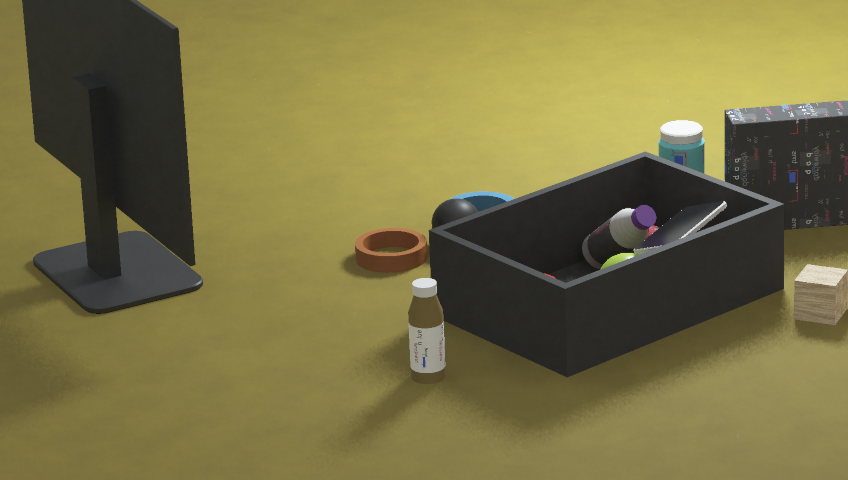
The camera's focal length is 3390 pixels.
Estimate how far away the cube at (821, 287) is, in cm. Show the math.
Physical size ≈ 7.3 cm
Edges: (817, 322), (824, 267)
Apparent size = sqrt((824 - 817)^2 + (322 - 267)^2) = 55 px
Depth = focal length * physical size / apparent size = 3390 * 7.3 / 55 = 449.9 cm
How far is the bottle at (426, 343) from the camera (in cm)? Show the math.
Physical size ≈ 13.3 cm
Edges: (424, 278), (428, 383)
Apparent size = sqrt((428 - 424)^2 + (383 - 278)^2) = 105 px
Depth = focal length * physical size / apparent size = 3390 * 13.3 / 105 = 429.4 cm
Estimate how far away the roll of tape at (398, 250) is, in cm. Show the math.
Physical size ≈ 9.5 cm
Edges: (355, 250), (426, 250)
Apparent size = 426 - 355 = 71 px
Depth = focal length * physical size / apparent size = 3390 * 9.5 / 71 = 453.6 cm
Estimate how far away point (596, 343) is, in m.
4.206
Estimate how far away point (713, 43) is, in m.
5.274
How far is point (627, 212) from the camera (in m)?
4.399
